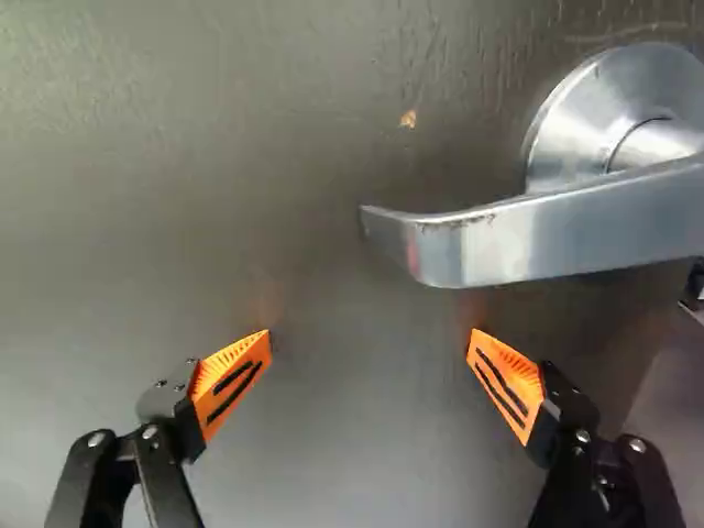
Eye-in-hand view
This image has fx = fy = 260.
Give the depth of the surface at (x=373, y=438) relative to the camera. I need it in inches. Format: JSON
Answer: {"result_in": 11.0}
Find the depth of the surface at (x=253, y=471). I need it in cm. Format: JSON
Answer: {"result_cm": 26.6}
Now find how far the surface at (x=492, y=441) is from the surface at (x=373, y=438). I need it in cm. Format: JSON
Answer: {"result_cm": 12.6}
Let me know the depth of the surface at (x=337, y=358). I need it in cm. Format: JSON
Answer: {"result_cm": 25.4}
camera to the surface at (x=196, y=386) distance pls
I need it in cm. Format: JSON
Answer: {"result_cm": 12.0}
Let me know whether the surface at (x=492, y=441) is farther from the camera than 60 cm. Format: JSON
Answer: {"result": false}
